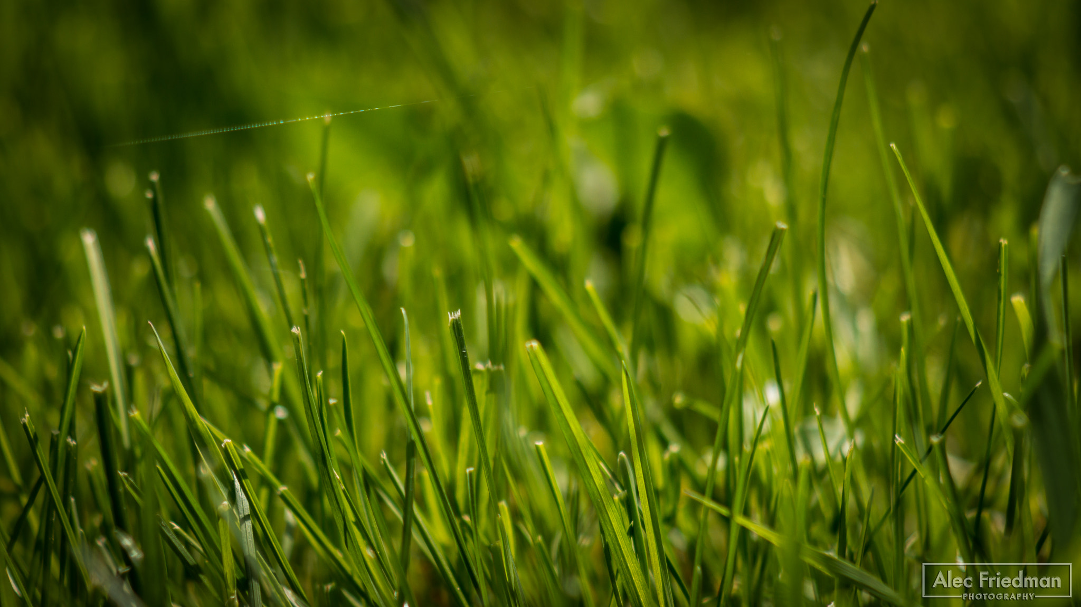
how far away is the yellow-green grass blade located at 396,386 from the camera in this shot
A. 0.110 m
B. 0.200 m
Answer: A. 0.110 m
